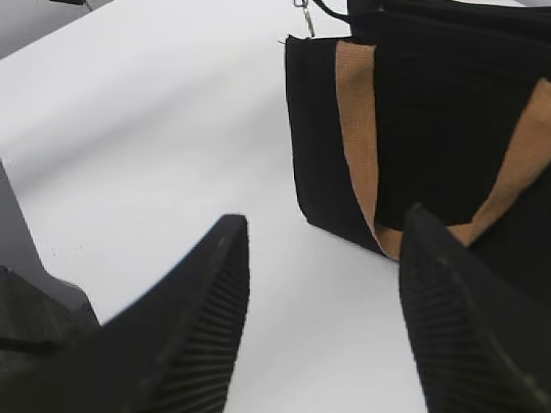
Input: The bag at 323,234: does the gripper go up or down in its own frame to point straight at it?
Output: down
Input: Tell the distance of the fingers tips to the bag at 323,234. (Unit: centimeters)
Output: 30.1 cm
